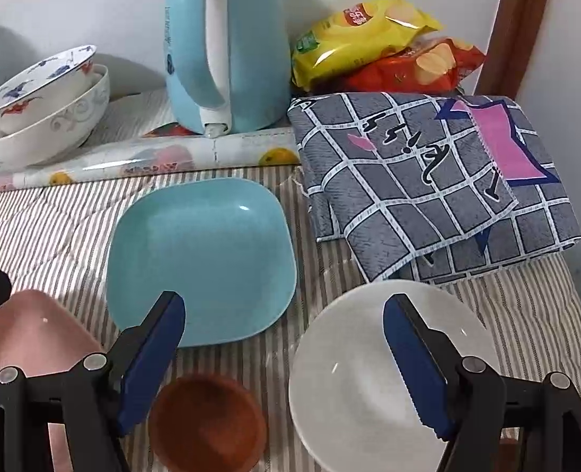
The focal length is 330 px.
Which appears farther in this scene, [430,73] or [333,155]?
[430,73]

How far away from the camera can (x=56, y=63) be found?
13.26 inches

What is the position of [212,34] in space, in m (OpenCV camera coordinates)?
(-0.069, -0.177, 0.244)

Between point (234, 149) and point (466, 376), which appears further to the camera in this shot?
point (234, 149)

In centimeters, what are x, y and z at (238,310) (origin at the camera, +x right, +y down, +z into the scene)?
(-3.7, 5.5, 23.3)

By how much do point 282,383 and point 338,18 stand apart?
391 millimetres

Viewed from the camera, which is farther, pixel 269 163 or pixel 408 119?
pixel 269 163

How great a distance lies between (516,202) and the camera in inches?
9.81

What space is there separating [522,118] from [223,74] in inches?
12.74

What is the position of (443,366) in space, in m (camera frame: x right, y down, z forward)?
(0.040, 0.034, 0.073)

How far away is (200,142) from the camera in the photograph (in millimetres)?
298

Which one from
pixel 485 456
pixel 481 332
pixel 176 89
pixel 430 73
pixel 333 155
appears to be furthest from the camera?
pixel 176 89

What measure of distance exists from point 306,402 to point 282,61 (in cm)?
31.0

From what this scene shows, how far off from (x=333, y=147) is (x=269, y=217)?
75 mm

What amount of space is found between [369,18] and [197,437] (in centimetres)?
42.7

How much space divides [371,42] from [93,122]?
0.334 m

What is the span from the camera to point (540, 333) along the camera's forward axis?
21.7 centimetres

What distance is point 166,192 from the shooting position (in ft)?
0.877

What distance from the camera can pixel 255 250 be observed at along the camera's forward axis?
25.8 centimetres

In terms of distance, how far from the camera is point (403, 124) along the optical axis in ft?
0.879

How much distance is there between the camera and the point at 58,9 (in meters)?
0.289

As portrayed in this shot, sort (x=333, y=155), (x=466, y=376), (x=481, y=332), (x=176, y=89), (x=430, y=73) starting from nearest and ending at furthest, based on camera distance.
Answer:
(x=466, y=376) → (x=481, y=332) → (x=333, y=155) → (x=430, y=73) → (x=176, y=89)

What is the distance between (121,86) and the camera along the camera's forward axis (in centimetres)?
41.6
